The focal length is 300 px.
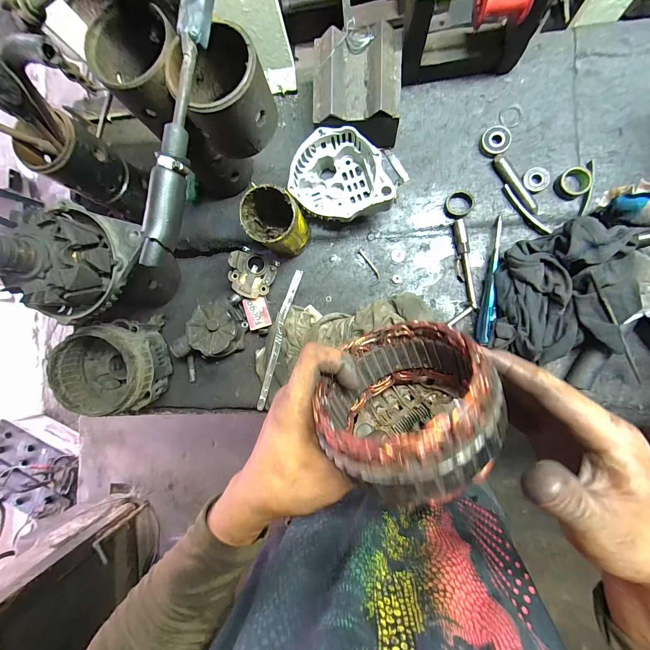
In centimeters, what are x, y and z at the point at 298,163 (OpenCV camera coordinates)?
(-4.0, -23.9, 44.5)

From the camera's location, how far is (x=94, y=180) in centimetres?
41.1

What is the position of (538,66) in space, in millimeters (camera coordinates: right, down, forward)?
(321, -389, 453)

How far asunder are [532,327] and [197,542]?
16.58 inches

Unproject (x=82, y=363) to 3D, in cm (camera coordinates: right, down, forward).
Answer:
(-38.7, 6.1, 48.0)

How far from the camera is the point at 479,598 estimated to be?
0.778ft

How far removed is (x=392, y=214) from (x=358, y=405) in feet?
1.12

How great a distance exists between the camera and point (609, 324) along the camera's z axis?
0.38m

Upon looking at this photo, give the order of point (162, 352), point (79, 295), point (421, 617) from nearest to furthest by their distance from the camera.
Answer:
point (421, 617)
point (79, 295)
point (162, 352)

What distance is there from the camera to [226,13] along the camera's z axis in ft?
1.70

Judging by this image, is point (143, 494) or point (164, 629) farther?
point (143, 494)

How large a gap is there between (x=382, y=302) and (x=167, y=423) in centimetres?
135.4

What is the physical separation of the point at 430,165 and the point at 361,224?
140 millimetres

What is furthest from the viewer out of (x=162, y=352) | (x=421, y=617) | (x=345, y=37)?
(x=162, y=352)

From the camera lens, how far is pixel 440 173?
1.548 feet

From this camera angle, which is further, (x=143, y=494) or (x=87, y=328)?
(x=143, y=494)

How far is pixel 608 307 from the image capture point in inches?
14.71

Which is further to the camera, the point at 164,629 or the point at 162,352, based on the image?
the point at 162,352

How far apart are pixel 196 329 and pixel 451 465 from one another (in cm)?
42.1

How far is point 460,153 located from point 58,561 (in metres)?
1.70

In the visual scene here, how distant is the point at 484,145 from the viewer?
452mm

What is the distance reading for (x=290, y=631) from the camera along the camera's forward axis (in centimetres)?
20.5

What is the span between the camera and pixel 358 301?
0.49 metres
